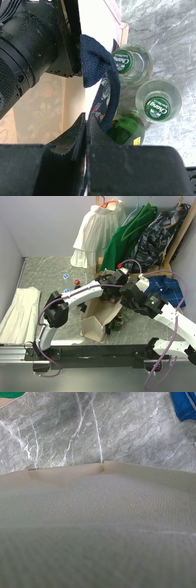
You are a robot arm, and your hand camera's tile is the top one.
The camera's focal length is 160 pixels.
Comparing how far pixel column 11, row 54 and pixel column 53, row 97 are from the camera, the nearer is pixel column 11, row 54.
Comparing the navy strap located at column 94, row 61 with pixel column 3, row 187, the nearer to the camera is pixel column 3, row 187.
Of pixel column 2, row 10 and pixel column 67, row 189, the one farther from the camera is pixel column 2, row 10.
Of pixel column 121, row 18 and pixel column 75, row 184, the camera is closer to pixel column 75, row 184.
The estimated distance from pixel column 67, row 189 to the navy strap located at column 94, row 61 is 3.5 inches.
